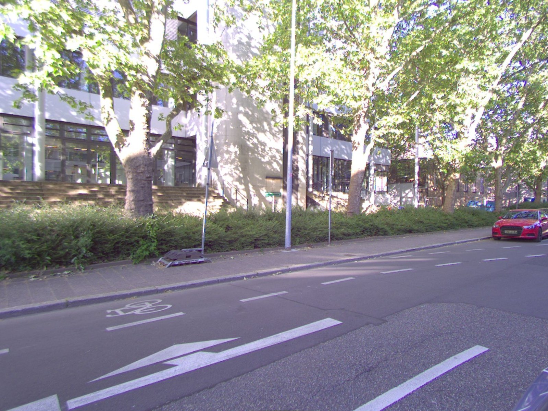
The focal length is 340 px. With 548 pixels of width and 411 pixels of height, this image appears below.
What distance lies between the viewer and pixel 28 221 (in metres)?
7.10

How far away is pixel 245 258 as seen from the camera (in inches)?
353

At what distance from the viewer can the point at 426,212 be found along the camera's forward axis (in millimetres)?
18436

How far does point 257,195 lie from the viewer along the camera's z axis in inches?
783

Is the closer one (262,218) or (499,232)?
(262,218)

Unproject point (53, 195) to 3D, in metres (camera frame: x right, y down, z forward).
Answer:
(-8.63, -0.39, 13.50)

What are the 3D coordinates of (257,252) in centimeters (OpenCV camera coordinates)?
(-48, 130, 976)

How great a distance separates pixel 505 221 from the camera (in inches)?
594

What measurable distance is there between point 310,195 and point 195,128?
870 cm

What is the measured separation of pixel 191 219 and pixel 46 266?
3.58m

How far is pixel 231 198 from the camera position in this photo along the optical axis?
62.8 ft

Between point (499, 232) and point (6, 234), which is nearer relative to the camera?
point (6, 234)

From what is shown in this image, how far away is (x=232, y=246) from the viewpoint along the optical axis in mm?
9665

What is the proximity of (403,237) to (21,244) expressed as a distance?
12967 mm

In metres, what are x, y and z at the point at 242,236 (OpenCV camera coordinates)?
(-0.93, 0.87, 9.99)

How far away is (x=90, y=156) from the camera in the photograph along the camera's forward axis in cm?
1904

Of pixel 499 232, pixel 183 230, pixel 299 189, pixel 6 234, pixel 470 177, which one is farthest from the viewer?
pixel 470 177

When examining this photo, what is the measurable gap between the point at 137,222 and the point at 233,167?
11.2 metres

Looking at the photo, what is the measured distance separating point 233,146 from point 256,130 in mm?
1728

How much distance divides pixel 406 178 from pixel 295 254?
34831 mm

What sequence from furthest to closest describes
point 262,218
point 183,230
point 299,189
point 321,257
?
point 299,189 > point 262,218 > point 321,257 > point 183,230

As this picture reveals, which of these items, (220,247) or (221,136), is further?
(221,136)

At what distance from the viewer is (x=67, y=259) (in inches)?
283
